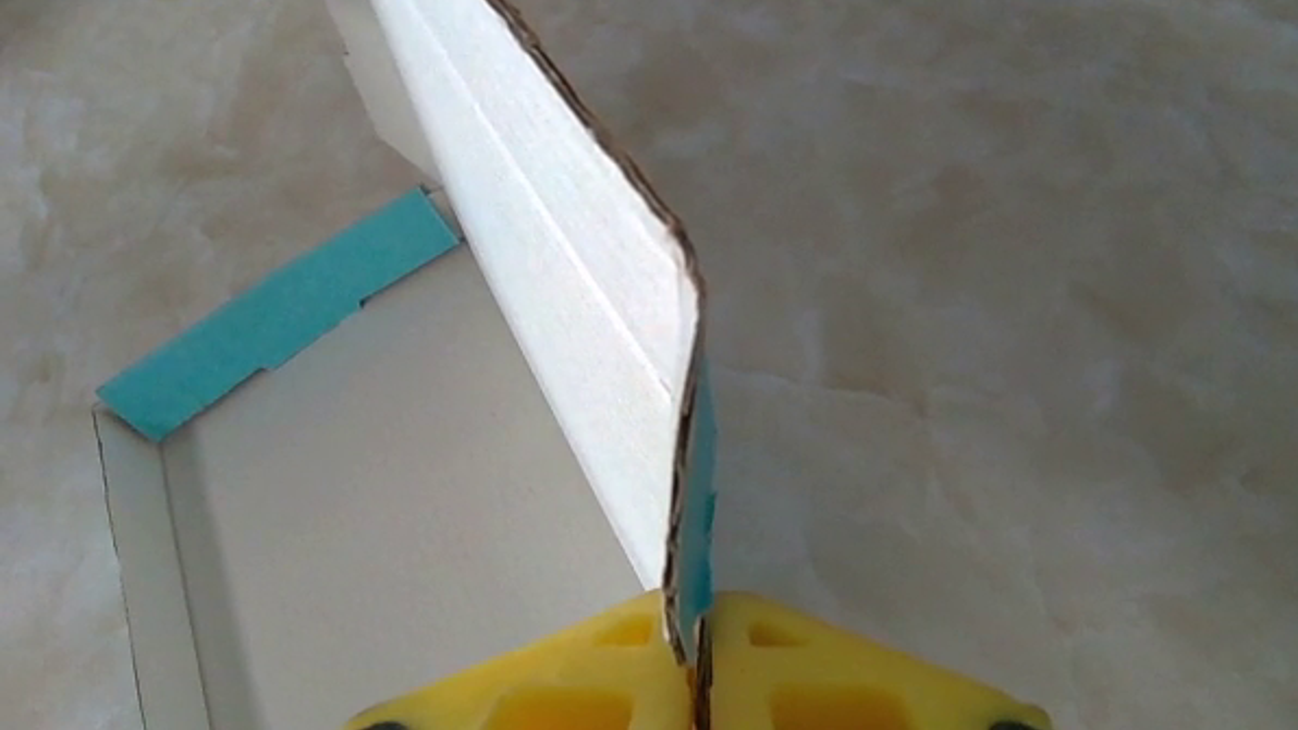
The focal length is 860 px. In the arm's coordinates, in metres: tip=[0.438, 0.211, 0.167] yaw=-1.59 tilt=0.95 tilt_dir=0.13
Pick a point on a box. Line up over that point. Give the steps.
Box: pixel (427, 449)
Spot straight below the gripper: (809, 707)
Gap right in the image ≈ -0.119 m
Gap up in the image ≈ 0.078 m
Image right, in the arm's axes = (cos(yaw), sin(yaw)) = (cos(-1.59), sin(-1.59)) = (-0.019, -1.000)
Image up, in the arm's axes = (-sin(yaw), cos(yaw)) = (1.000, -0.019)
Move = gap right · image right + gap up · image up = -0.119 · (-0.019, -1.000) + 0.078 · (1.000, -0.019) = (0.080, 0.118) m
Goal = tip + move = (0.438, 0.211) + (0.080, 0.118) = (0.518, 0.329) m
Length of the move = √(0.080² + 0.118²) = 0.143 m
Already lined up (within 0.02 m)? 0.143 ≥ 0.02, so no
